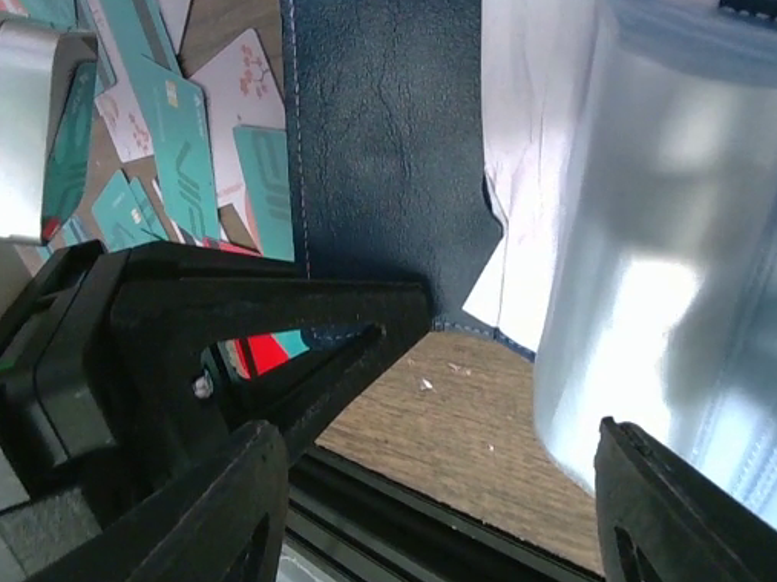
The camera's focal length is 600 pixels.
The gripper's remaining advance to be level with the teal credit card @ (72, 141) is 5 cm.
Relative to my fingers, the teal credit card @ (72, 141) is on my left.
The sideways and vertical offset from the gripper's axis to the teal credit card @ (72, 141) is 8 cm to the left and 4 cm up.
